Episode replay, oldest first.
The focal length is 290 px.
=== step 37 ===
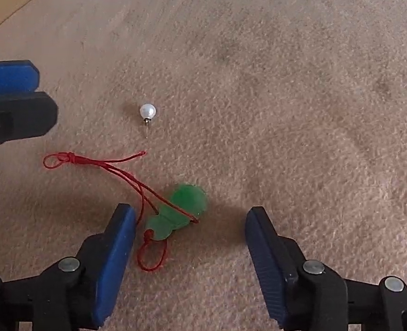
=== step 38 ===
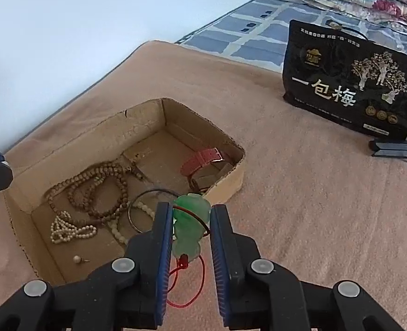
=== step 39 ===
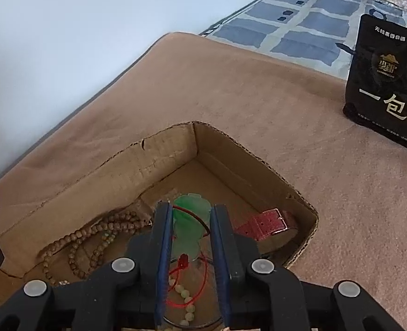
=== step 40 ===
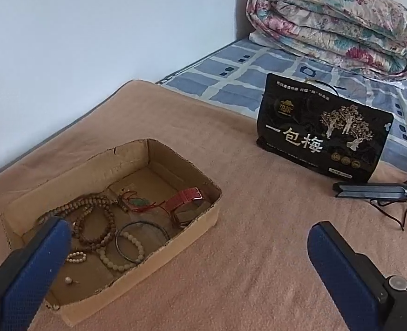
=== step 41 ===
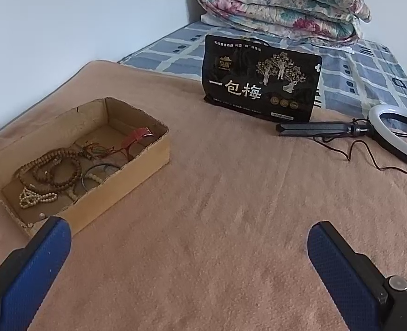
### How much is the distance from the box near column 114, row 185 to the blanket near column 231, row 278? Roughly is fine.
190 mm.

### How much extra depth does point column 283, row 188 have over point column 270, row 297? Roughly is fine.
135 mm.

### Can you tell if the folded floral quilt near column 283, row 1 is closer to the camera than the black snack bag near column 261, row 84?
Nope.

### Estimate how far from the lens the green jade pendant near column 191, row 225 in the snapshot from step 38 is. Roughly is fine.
126 mm.

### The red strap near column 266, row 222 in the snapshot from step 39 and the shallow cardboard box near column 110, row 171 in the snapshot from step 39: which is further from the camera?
The shallow cardboard box.

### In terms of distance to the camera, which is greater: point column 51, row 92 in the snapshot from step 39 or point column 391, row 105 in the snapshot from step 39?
Point column 51, row 92 in the snapshot from step 39.

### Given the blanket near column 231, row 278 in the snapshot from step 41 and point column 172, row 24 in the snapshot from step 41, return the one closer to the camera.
The blanket near column 231, row 278 in the snapshot from step 41.

